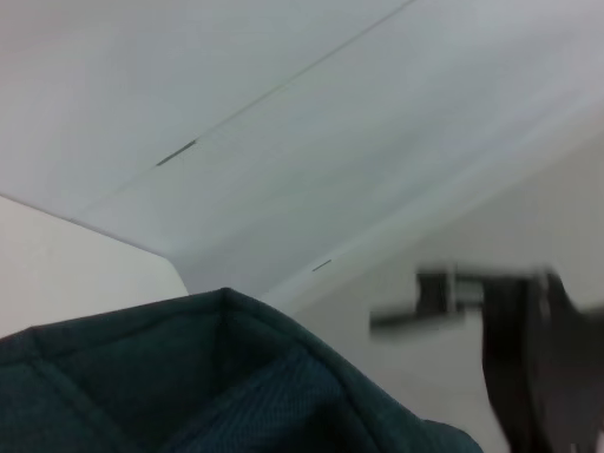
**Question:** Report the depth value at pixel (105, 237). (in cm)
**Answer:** Roughly 76.1 cm.

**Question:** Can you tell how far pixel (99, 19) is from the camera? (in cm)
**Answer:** About 45.7 cm from the camera.

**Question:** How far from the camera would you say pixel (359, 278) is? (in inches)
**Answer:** Pixel (359, 278) sits about 60.7 in away.

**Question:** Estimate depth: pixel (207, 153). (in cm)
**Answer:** It's about 70.2 cm away.

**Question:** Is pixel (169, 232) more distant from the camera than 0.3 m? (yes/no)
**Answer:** Yes.

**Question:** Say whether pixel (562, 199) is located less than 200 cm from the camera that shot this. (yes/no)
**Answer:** Yes.

